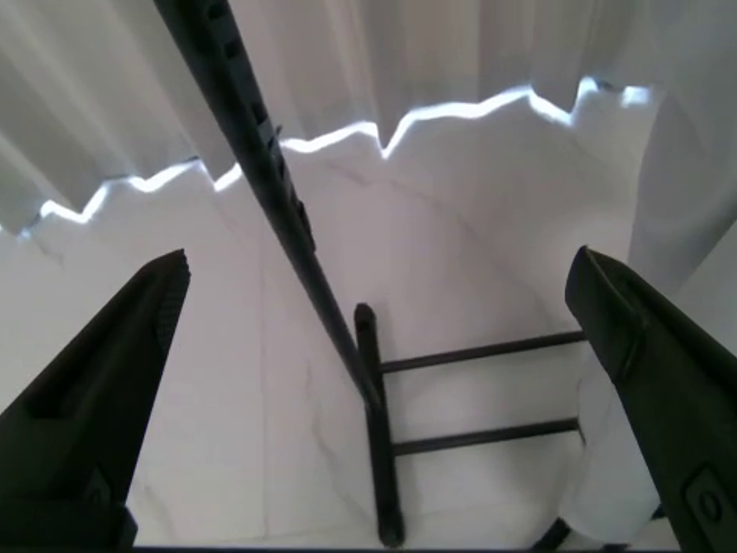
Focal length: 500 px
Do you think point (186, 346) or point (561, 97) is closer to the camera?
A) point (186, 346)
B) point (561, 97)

A

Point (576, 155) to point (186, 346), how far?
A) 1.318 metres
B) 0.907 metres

B

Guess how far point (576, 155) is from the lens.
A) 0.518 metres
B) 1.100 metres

B

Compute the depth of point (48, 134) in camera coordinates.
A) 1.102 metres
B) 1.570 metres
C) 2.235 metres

A

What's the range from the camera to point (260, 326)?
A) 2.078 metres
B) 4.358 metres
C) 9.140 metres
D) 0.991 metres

D

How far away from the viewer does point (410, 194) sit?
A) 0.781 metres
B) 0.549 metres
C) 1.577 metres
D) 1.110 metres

D

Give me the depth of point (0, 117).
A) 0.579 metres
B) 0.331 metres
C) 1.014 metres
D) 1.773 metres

C

